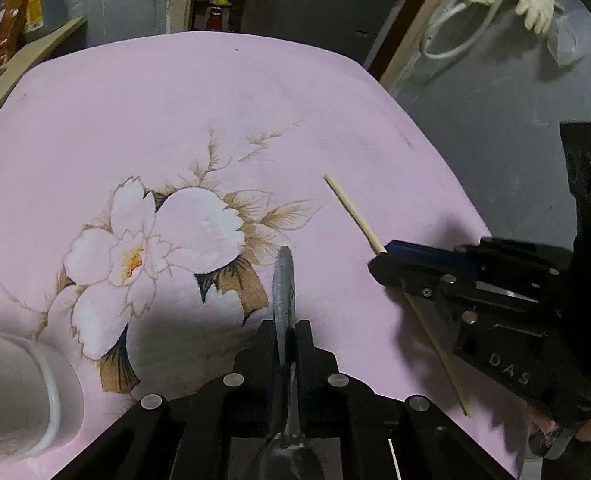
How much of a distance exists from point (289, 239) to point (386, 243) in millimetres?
63

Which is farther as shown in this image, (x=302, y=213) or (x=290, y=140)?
(x=290, y=140)

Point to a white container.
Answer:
(1, 393)

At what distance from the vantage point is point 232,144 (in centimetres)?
16.2

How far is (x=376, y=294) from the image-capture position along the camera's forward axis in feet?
0.47

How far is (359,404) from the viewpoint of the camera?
6.4 centimetres

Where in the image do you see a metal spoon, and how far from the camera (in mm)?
(284, 281), 127 mm

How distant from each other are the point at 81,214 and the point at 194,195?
0.225 feet

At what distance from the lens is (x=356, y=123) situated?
21.4cm

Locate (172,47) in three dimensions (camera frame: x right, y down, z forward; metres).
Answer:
(-0.125, -0.208, 0.203)

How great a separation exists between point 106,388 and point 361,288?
0.14 m

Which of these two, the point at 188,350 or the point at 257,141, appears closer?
the point at 188,350

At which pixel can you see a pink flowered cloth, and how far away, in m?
(108, 122), 0.144 m

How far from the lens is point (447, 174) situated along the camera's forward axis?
0.745ft

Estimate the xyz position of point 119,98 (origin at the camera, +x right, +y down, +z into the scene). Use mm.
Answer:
(-139, -119, 156)

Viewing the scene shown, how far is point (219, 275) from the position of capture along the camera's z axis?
12.1 centimetres

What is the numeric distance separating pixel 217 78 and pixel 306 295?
0.19m

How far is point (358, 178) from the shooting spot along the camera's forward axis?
0.592ft

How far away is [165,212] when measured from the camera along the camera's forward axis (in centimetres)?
12.7

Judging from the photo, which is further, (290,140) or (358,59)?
(358,59)
